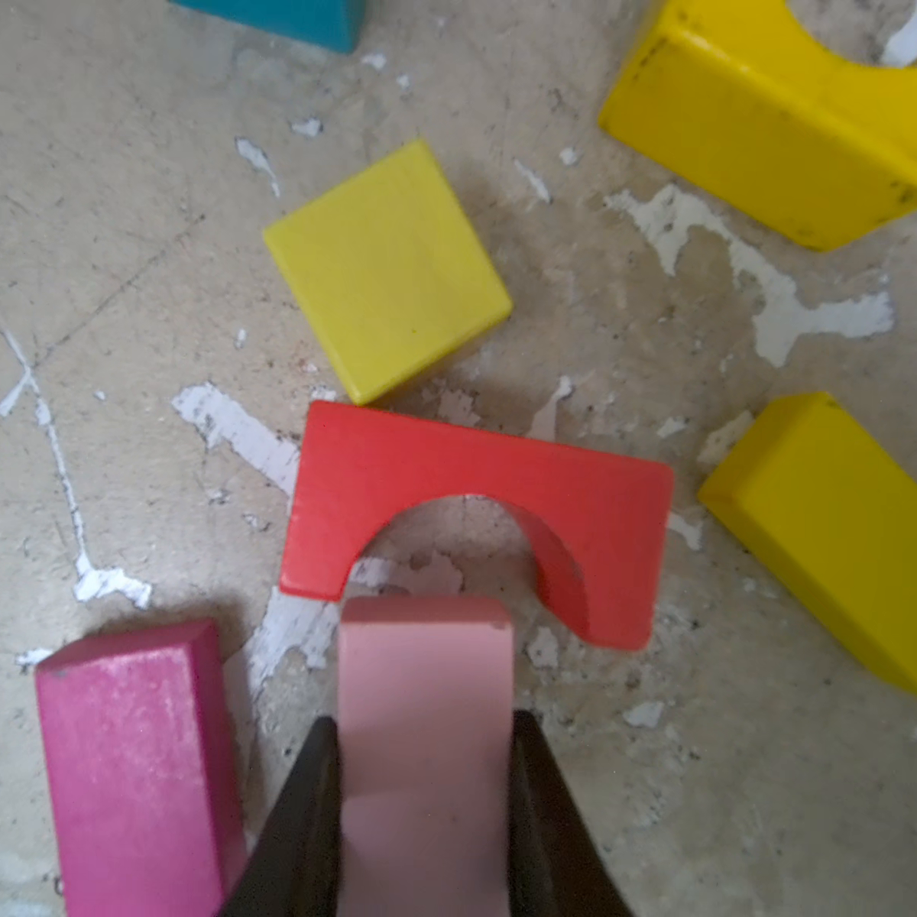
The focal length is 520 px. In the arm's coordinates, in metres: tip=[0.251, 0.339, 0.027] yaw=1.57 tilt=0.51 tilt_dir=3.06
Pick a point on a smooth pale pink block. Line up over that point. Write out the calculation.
Smooth pale pink block: at (426, 654)
Going straight down, the gripper lands at: (406, 751)
Error right in the picture ~ 0.002 m
Error up in the picture ~ 0.019 m
Picture right, in the arm's axes = (cos(yaw), sin(yaw)) = (cos(1.57), sin(1.57)) = (0.001, 1.000)
Picture up, in the arm's axes = (-sin(yaw), cos(yaw)) = (-1.000, 0.001)
Move = error right * picture right + error up * picture up = 0.002 * (0.001, 1.000) + 0.019 * (-1.000, 0.001) = (-0.019, 0.002) m
Target = tip + move = (0.251, 0.339) + (-0.019, 0.002) = (0.232, 0.341) m
Distance to move = sqrt((-0.019)**2 + 0.002**2) = 0.019 m
Lined up to begin with (within 0.02 m)? 0.019 < 0.02, so yes
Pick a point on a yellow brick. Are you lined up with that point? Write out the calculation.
Yellow brick: at (808, 491)
Going straight down, the gripper lands at: (406, 751)
Error right in the picture ~ 0.079 m
Error up in the picture ~ 0.044 m
Picture right, in the arm's axes = (cos(yaw), sin(yaw)) = (cos(1.57), sin(1.57)) = (0.001, 1.000)
Picture up, in the arm's axes = (-sin(yaw), cos(yaw)) = (-1.000, 0.001)
Move = error right * picture right + error up * picture up = 0.079 * (0.001, 1.000) + 0.044 * (-1.000, 0.001) = (-0.044, 0.079) m
Target = tip + move = (0.251, 0.339) + (-0.044, 0.079) = (0.207, 0.418) m
Distance to move = sqrt((-0.044)**2 + 0.079**2) = 0.090 m
Lined up (within 0.02 m)? 0.090 >= 0.02, so no
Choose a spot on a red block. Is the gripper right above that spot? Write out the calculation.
Red block: at (589, 501)
Going straight down, the gripper lands at: (406, 751)
Error right in the picture ~ 0.029 m
Error up in the picture ~ 0.043 m
Picture right, in the arm's axes = (cos(yaw), sin(yaw)) = (cos(1.57), sin(1.57)) = (0.001, 1.000)
Picture up, in the arm's axes = (-sin(yaw), cos(yaw)) = (-1.000, 0.001)
Move = error right * picture right + error up * picture up = 0.029 * (0.001, 1.000) + 0.043 * (-1.000, 0.001) = (-0.043, 0.029) m
Target = tip + move = (0.251, 0.339) + (-0.043, 0.029) = (0.208, 0.368) m
Distance to move = sqrt((-0.043)**2 + 0.029**2) = 0.052 m
Lined up (within 0.02 m)? 0.052 >= 0.02, so no
